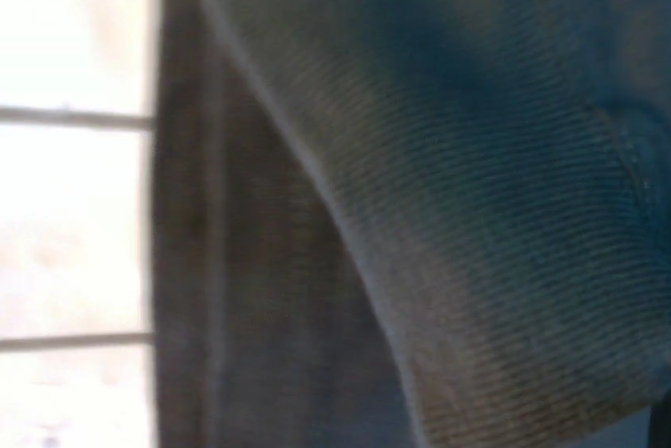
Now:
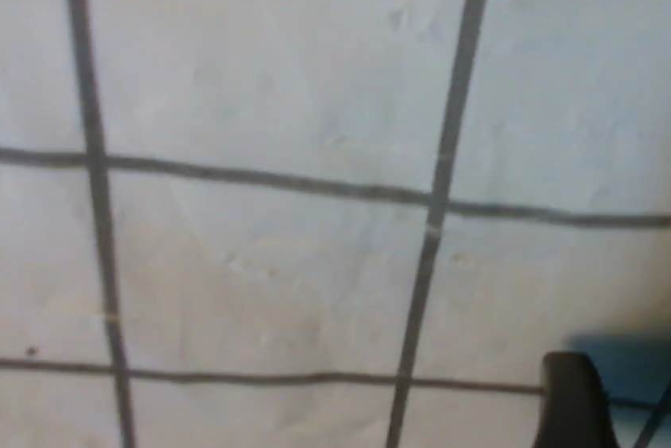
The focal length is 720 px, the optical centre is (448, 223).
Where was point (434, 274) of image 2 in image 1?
out of view
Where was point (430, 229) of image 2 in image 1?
out of view
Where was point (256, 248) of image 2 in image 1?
out of view
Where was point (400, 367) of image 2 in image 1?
out of view
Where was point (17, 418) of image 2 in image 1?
out of view
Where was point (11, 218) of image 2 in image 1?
out of view
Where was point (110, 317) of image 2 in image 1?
out of view
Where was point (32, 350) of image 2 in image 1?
out of view
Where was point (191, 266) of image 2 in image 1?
out of view
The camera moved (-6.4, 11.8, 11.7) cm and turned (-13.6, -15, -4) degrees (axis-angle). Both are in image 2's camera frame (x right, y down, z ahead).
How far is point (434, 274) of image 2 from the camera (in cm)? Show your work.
Same point in image 1: out of view, so can't triangulate
Depth by eye: about 11.6 cm
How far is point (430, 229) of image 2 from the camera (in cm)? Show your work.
Same point in image 1: out of view, so can't triangulate
Depth by eye: about 11.1 cm
